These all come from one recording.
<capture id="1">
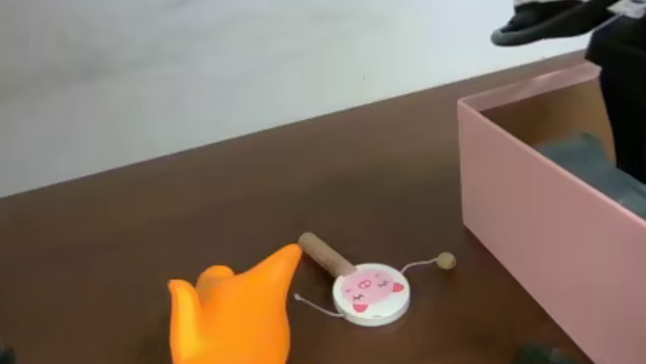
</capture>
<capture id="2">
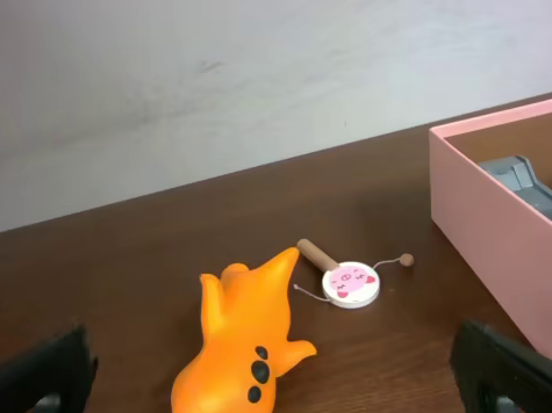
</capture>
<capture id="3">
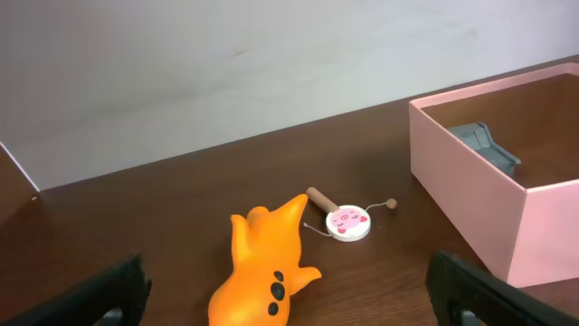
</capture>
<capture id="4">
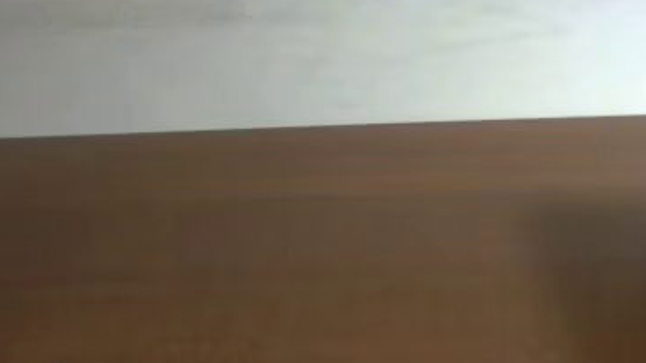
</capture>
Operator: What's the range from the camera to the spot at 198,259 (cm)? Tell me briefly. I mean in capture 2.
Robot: Roughly 44 cm.
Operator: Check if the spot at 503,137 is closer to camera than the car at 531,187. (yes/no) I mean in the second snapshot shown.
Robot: No
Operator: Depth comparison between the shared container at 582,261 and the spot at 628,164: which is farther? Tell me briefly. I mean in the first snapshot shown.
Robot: Farther: the spot at 628,164
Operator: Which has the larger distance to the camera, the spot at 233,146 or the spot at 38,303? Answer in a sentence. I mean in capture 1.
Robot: The spot at 233,146 is farther.
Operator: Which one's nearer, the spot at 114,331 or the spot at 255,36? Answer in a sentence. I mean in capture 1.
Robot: I'd say the spot at 114,331.
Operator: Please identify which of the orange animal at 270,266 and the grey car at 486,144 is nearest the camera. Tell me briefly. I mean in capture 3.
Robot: The orange animal, by the look of it.
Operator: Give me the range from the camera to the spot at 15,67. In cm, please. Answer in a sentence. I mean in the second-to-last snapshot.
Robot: It's 53 cm away.
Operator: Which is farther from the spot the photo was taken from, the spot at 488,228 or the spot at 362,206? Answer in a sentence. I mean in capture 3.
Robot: I think the spot at 362,206.
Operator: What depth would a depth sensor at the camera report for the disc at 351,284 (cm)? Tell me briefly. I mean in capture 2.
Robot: About 33 cm from the camera.
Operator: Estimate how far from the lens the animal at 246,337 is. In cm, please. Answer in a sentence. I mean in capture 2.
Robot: I'd say 24 cm.
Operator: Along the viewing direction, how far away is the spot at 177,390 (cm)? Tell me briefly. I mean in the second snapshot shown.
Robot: Somewhere near 22 cm.
